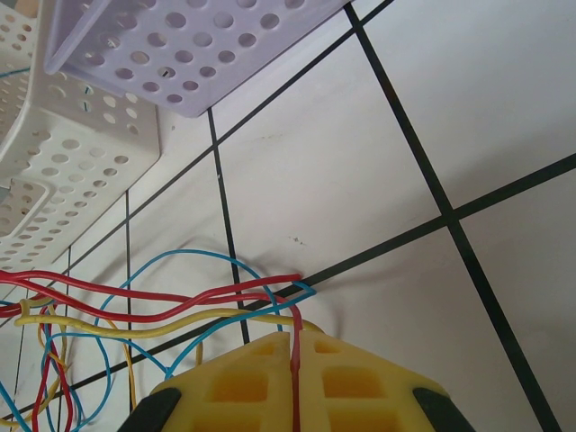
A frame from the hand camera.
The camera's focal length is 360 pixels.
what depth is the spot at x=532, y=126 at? 11 centimeters
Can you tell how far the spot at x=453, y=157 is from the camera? 12 centimeters
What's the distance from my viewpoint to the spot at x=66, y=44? 16 centimeters
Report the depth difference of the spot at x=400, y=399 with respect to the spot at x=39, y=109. -12 centimeters
